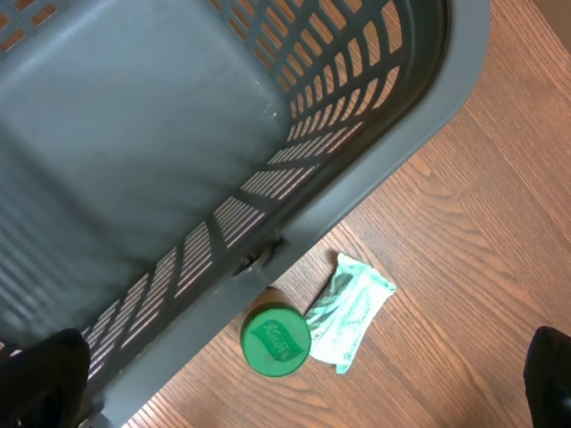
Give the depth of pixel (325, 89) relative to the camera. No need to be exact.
about 13 inches
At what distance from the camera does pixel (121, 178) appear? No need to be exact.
about 16 inches
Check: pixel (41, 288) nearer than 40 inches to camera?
yes
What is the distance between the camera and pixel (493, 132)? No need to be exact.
about 19 inches
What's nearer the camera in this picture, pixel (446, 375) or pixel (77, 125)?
pixel (77, 125)
